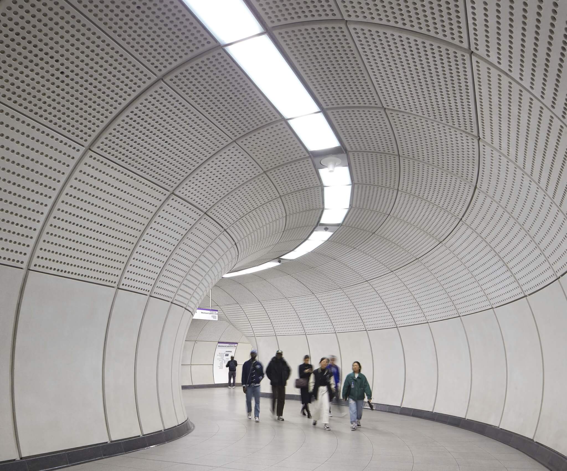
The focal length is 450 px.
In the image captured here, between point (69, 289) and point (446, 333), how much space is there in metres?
11.3

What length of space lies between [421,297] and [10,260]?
12.1 meters

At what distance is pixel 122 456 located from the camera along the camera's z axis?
7582 millimetres

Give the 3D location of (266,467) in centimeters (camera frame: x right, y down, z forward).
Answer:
(-27, 357, 692)

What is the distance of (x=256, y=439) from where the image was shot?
9.40 meters

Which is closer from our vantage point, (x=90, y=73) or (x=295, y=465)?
(x=90, y=73)

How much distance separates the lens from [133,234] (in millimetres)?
7848

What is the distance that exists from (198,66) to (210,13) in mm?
834

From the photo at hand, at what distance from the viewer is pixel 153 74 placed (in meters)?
5.55

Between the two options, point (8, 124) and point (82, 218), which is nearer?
point (8, 124)

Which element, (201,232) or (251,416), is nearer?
(201,232)

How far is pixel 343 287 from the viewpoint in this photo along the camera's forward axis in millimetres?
18172

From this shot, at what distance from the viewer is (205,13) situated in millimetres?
4883

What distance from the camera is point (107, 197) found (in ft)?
22.7

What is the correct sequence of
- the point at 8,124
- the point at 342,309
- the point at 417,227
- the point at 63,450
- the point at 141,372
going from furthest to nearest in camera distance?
the point at 342,309
the point at 417,227
the point at 141,372
the point at 63,450
the point at 8,124

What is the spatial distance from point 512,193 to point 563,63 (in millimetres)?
3412

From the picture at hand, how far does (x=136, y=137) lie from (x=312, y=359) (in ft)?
57.6

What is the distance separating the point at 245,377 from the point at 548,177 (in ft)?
31.2

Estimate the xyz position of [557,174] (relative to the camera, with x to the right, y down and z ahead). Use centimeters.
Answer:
(346, -77, 568)

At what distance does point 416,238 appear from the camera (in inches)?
478

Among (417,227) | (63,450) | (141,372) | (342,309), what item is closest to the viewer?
(63,450)

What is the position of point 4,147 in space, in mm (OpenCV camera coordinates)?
(-3297, -1044, 5316)

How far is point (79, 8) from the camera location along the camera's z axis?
447cm
